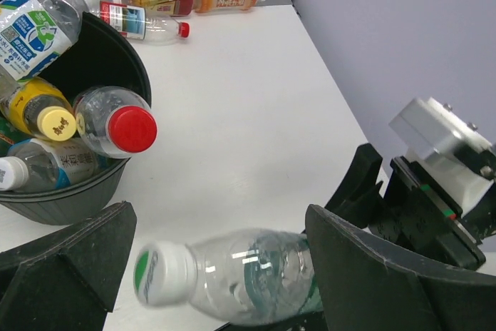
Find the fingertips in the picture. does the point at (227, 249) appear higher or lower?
lower
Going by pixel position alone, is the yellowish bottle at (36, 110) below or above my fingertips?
above
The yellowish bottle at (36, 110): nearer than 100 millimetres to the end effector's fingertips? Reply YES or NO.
NO
